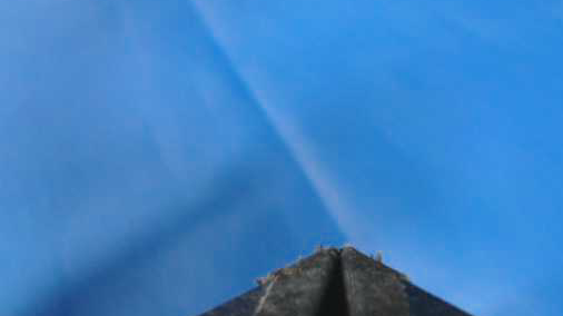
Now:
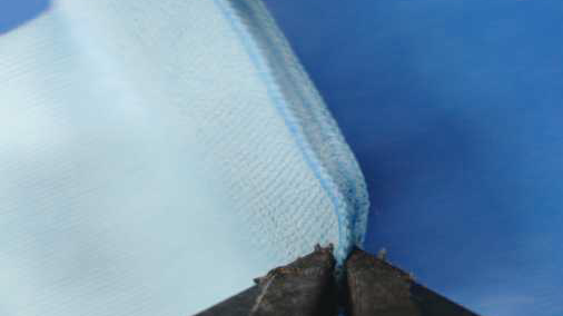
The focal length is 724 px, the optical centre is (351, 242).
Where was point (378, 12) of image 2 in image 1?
[289, 63]
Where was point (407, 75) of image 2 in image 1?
[318, 111]
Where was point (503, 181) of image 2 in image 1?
[403, 187]
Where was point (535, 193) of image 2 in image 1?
[429, 193]
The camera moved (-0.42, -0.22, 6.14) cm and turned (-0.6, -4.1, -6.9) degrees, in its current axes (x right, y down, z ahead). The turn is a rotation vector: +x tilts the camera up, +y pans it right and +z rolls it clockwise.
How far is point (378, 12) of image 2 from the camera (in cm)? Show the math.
Same point in image 1: (289, 63)
Lens distortion: small
Corrected for the turn = (289, 63) rotated by (0.6, 4.1, 6.9) degrees = (363, 52)
Shift in y = 52 - 12 = 40 px
Pixels from centre = 52 - 242 = -190 px
Depth = (focal length * move down - pixels from centre * move ahead) / shift = (724 * (-0.22) - (-190) * 6.14) / 40 = (-159.28 - (-1166.6)) / 40 = 1007.32 / 40 = 25.2 cm
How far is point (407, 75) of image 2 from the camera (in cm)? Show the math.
Same point in image 1: (318, 111)
Lens distortion: small
Corrected for the turn = (318, 111) rotated by (0.6, 4.1, 6.9) degrees = (386, 103)
Shift in y = 103 - 75 = 28 px
Pixels from centre = 103 - 242 = -139 px
Depth = (focal length * move down - pixels from centre * move ahead) / shift = (724 * (-0.22) - (-139) * 6.14) / 28 = (-159.28 - (-853.46)) / 28 = 694.18 / 28 = 24.8 cm
